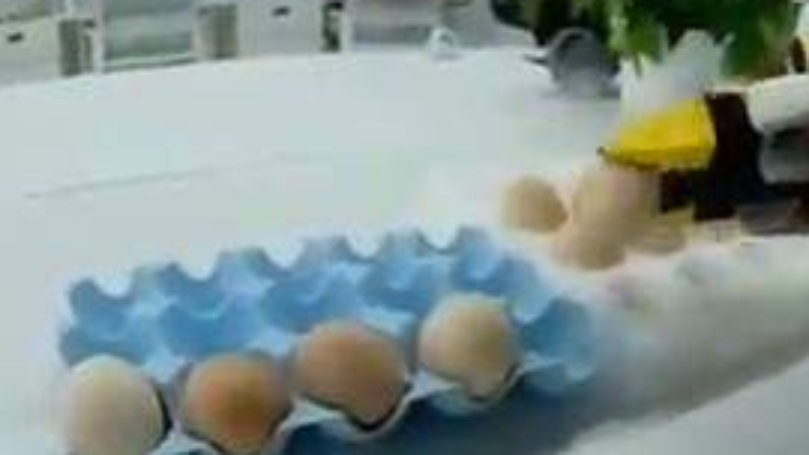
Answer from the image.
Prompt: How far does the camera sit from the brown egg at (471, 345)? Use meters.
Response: 0.240

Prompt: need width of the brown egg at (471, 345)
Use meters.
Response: 0.040

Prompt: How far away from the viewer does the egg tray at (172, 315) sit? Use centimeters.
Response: 26.8

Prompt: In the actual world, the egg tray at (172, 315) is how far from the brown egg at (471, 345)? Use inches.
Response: 5.4

